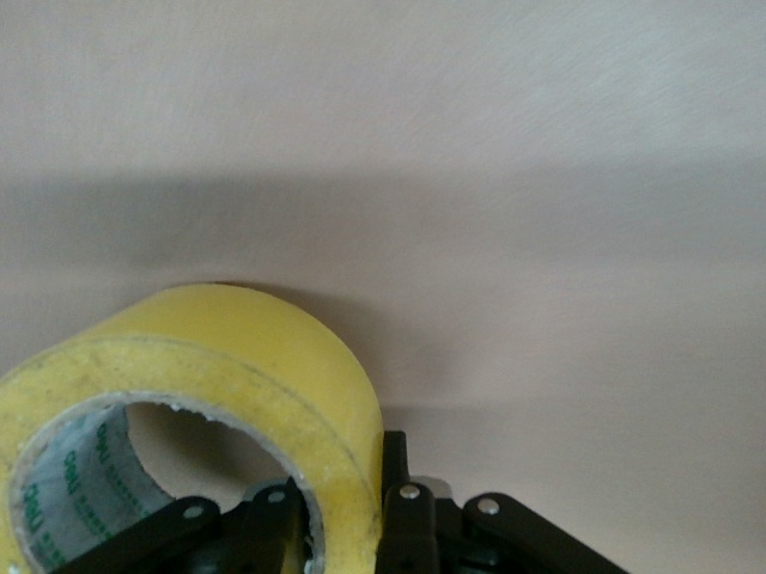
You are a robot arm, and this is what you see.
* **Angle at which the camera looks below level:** 73°
